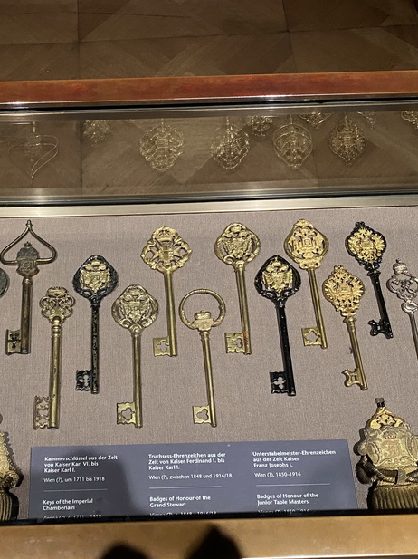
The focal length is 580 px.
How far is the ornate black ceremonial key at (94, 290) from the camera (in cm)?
69.3
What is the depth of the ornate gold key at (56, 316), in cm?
66.0
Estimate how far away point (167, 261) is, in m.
0.71
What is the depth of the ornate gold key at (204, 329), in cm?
67.1
